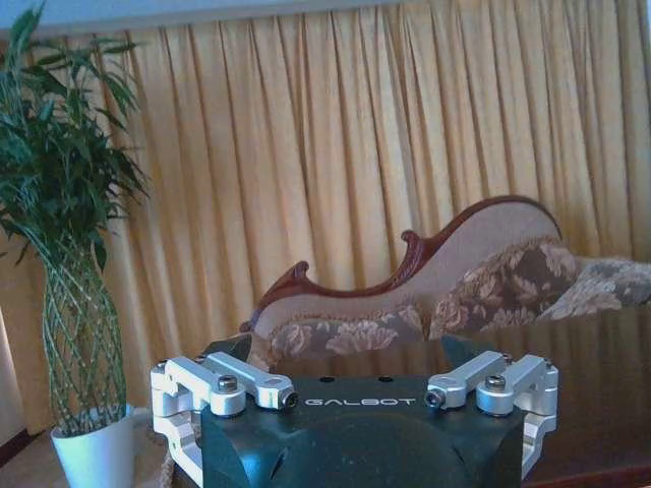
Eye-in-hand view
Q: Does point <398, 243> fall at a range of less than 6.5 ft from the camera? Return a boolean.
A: false
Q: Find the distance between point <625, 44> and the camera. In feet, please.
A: 8.6 ft
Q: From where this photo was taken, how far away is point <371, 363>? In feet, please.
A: 2.5 ft
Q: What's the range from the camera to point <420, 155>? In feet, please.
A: 8.4 ft
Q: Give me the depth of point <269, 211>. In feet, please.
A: 8.2 ft
